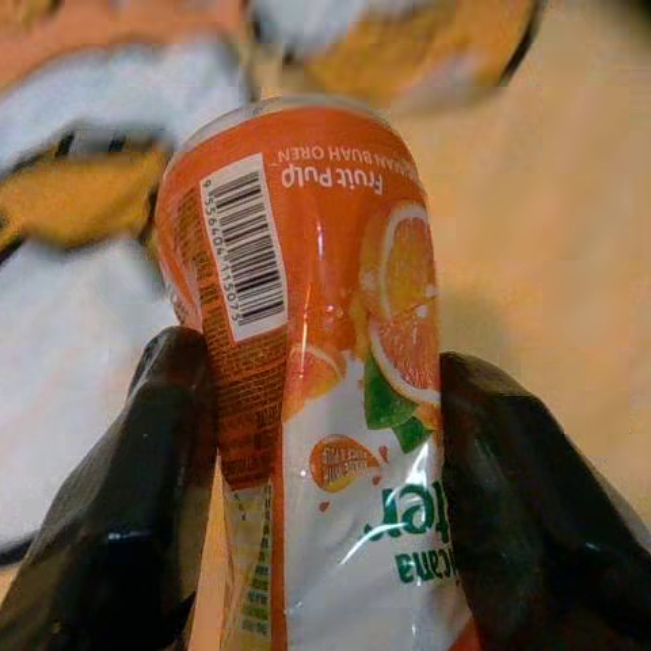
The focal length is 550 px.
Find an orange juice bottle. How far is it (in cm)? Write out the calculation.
Position in the image: (296, 250)
Endpoints: (216, 391), (437, 366)
Size in pixels = √((437 − 216)² + (391 − 366)²) = 222 px
Actual size ≈ 3.6 cm
Depth = focal length × actual size ÷ size in pixels = 550 × 3.6 ÷ 222 = 8.9 cm
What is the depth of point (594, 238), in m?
0.169
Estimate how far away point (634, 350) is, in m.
0.146
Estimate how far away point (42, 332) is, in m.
0.164
